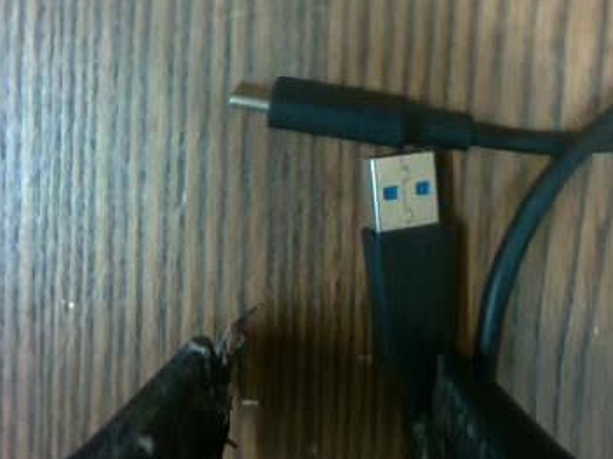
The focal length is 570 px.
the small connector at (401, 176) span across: 0.012 metres
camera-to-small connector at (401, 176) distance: 0.098 metres
